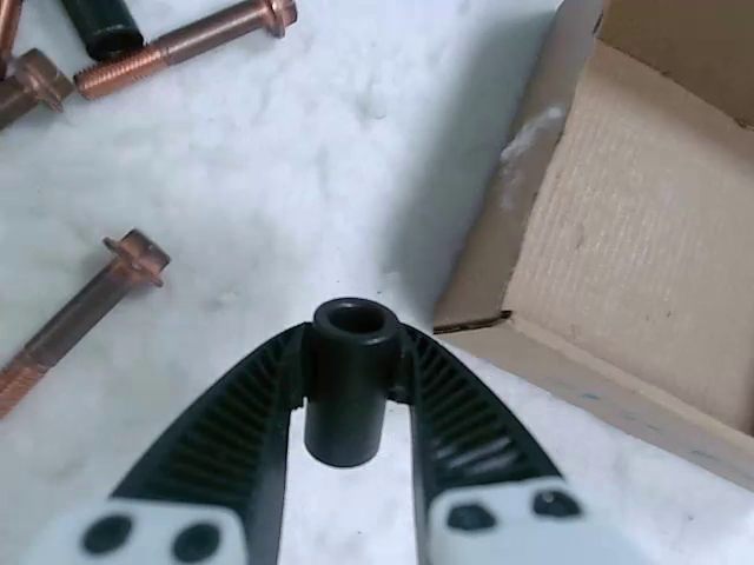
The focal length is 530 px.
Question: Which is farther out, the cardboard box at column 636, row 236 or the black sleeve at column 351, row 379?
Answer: The cardboard box

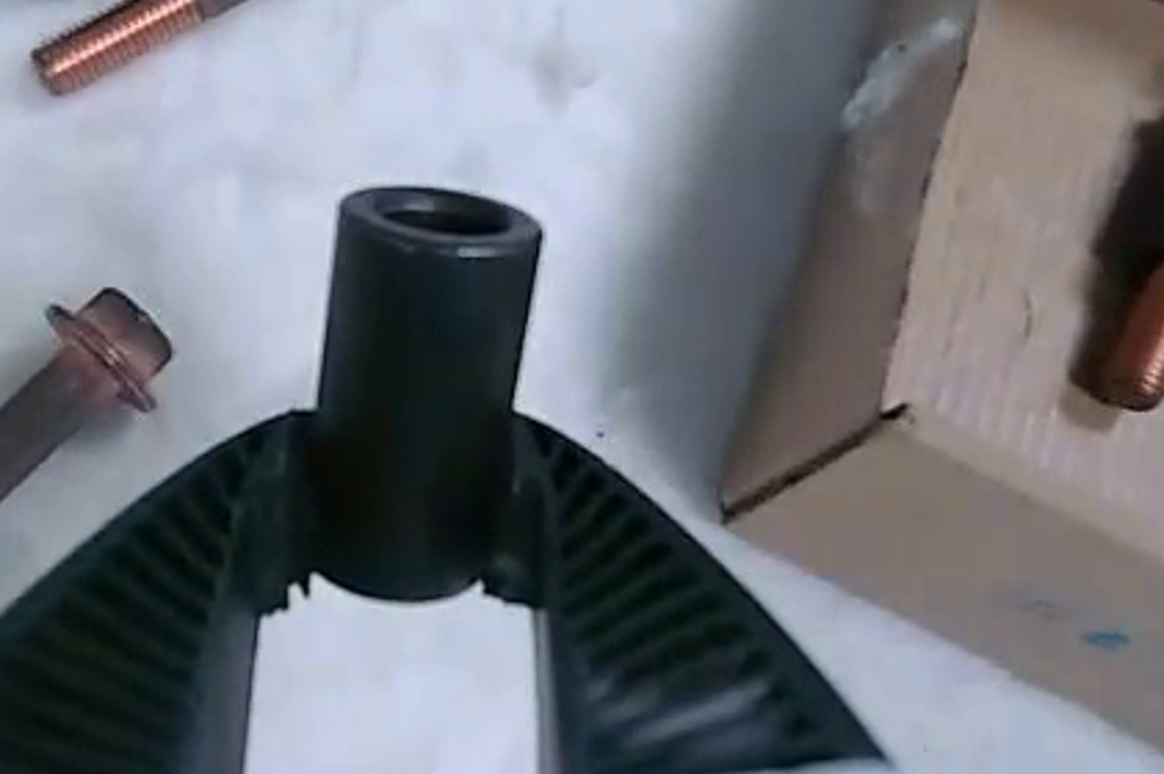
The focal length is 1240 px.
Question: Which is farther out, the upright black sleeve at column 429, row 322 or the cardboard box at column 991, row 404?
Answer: The cardboard box

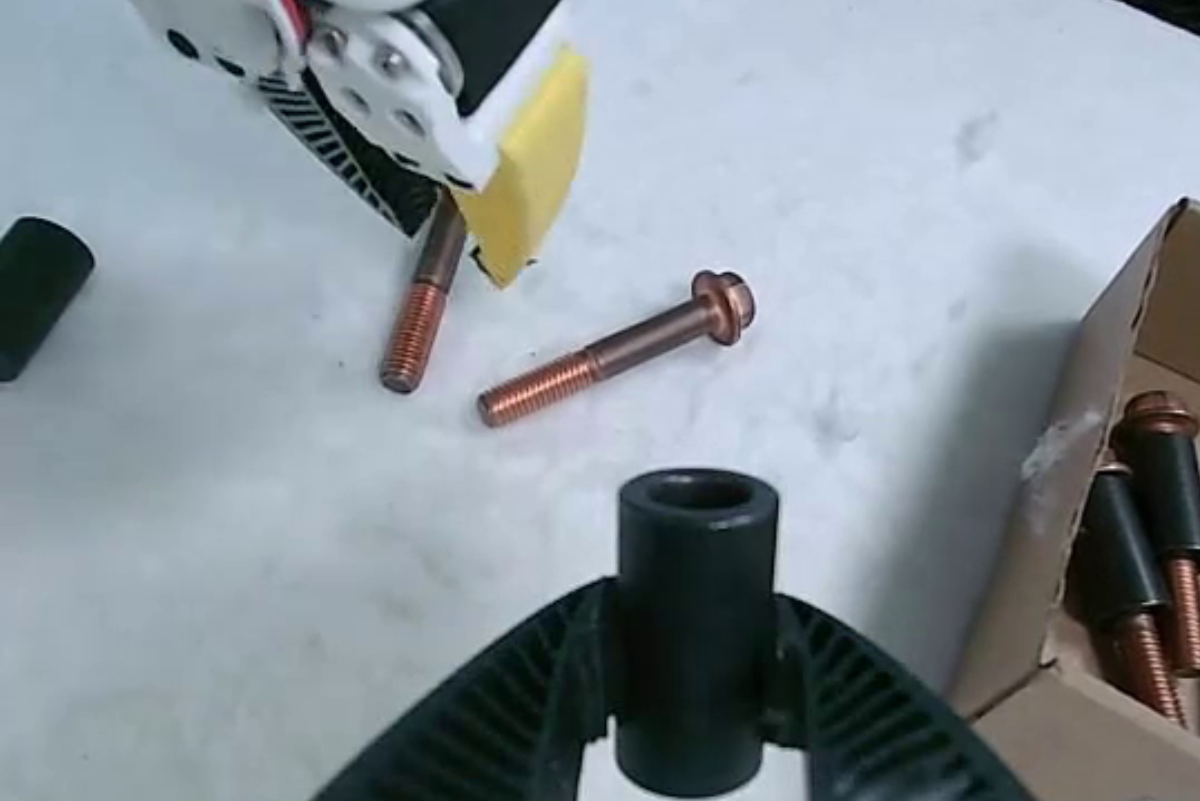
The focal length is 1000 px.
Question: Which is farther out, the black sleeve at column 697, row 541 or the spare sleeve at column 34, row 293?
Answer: The spare sleeve

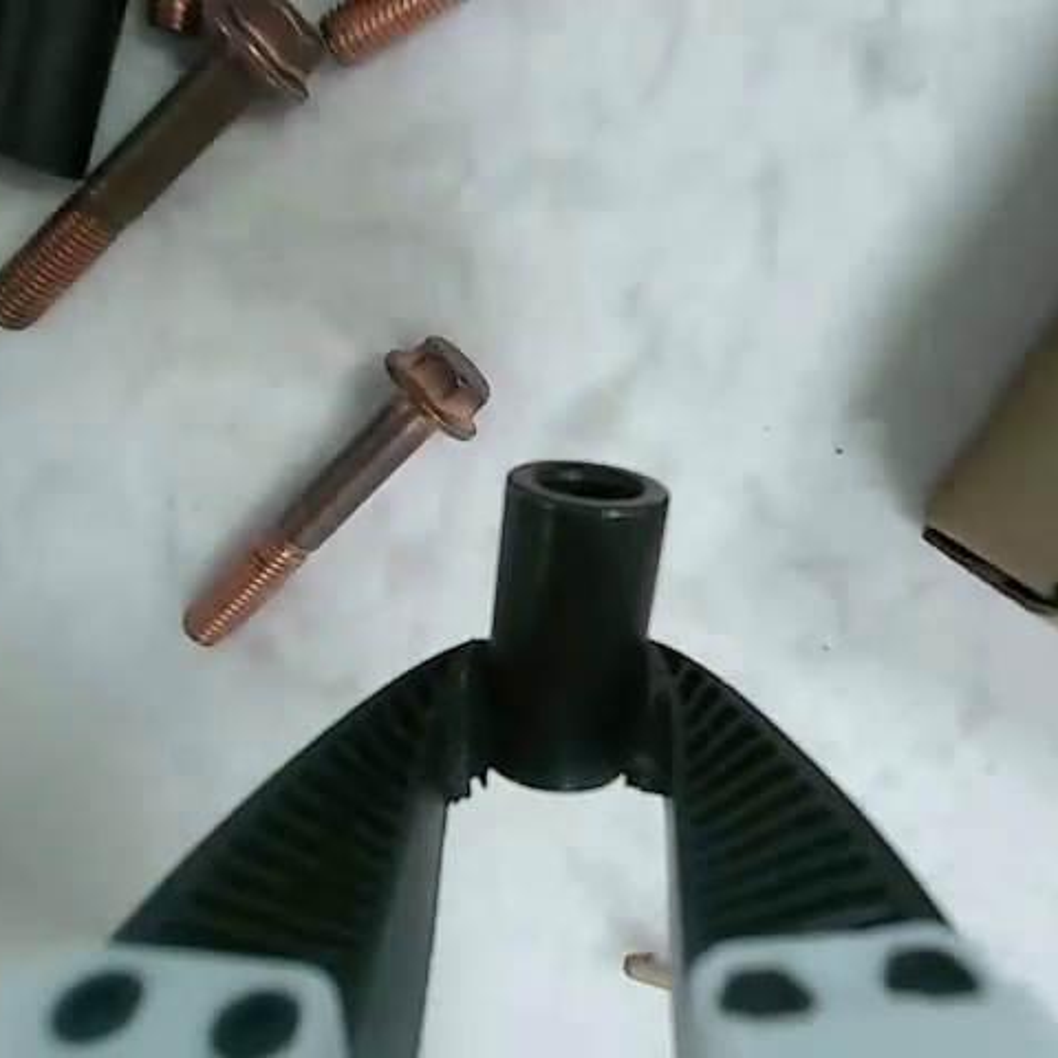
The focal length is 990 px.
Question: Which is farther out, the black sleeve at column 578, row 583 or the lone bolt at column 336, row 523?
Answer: The lone bolt

